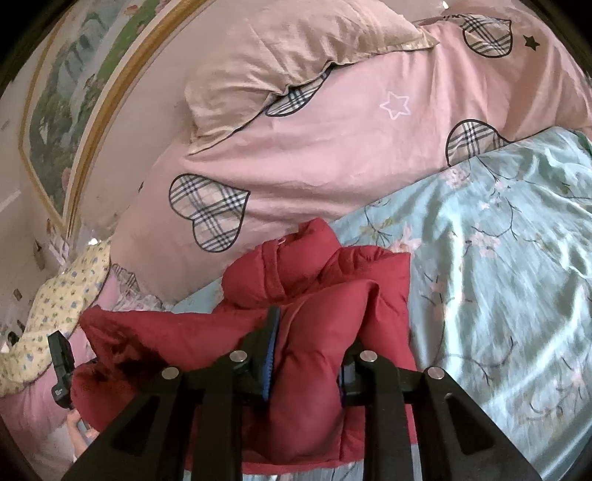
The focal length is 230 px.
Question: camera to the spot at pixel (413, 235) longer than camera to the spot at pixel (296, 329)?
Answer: Yep.

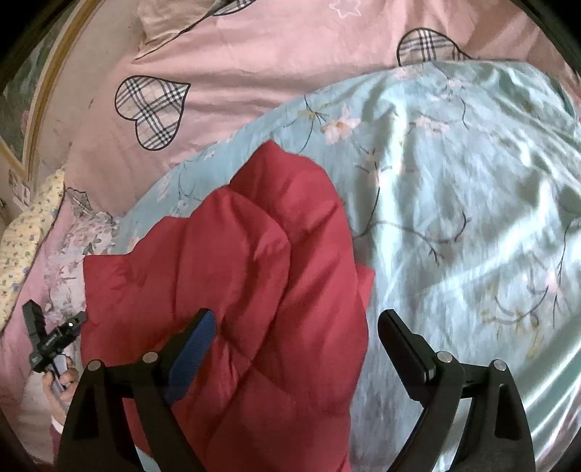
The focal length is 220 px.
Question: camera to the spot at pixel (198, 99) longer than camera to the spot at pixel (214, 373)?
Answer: Yep.

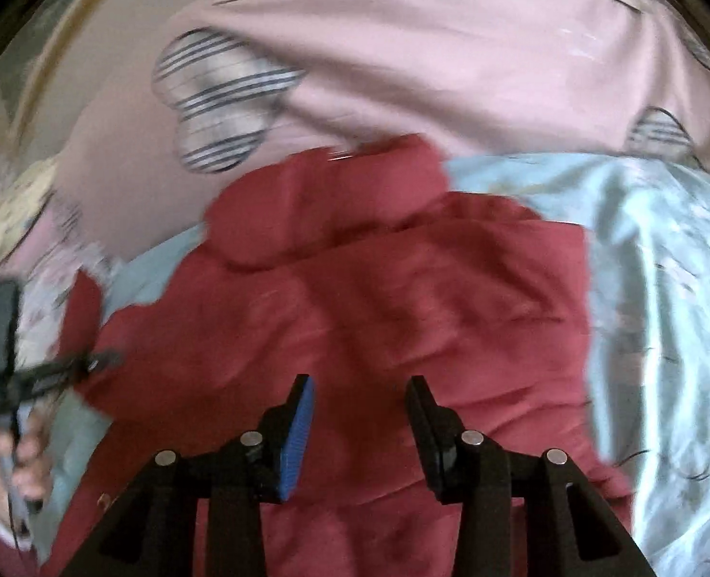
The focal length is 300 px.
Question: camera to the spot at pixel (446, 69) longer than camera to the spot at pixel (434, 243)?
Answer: Yep.

